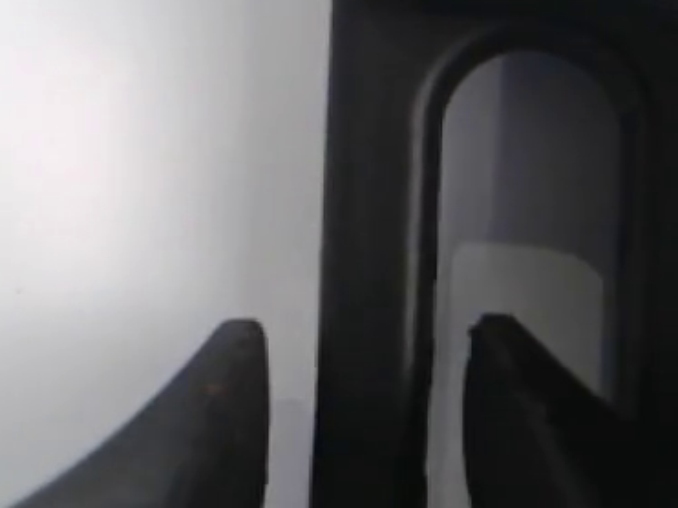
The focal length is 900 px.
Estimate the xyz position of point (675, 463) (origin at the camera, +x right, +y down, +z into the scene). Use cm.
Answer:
(3.0, 1.9, 8.2)

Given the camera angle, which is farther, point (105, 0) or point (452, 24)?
point (105, 0)

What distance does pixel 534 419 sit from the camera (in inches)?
3.65

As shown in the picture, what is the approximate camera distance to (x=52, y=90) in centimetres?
16.0

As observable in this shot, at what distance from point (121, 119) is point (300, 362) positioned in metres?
0.053

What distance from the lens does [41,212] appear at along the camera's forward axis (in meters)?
0.161

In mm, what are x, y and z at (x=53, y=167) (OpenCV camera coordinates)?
(-50, -15, 160)

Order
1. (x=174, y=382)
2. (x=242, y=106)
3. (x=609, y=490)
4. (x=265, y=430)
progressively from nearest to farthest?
(x=609, y=490)
(x=174, y=382)
(x=265, y=430)
(x=242, y=106)

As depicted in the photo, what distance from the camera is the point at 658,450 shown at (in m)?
0.085

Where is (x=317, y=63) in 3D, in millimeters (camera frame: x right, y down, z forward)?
(-4, -33, 152)

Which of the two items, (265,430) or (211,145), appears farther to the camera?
(211,145)

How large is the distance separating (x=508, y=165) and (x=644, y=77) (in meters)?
0.051

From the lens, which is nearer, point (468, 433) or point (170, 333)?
point (468, 433)

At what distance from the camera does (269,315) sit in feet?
0.512

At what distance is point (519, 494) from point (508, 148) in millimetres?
60

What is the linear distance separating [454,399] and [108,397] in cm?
6.1

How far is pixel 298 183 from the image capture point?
154 mm

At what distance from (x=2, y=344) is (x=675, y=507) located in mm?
125

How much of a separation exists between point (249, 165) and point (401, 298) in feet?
0.177

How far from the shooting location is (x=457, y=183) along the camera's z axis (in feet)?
0.470

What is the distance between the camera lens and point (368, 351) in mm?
113

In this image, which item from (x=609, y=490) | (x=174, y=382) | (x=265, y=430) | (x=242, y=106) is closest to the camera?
(x=609, y=490)

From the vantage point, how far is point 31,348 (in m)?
0.163
